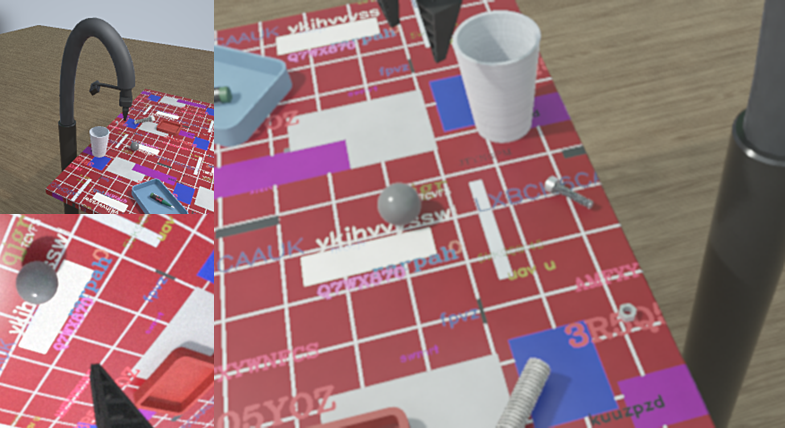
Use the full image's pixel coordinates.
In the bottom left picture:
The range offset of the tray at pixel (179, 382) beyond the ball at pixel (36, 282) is 18.5 cm.
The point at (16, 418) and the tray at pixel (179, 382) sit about 23.7 cm from each other.
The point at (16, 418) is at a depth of 46.0 cm.
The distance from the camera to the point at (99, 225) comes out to 29.5 cm.
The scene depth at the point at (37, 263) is 28.7 cm.
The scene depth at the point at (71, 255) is 31.0 cm.
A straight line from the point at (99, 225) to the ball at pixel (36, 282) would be 7.8 cm long.
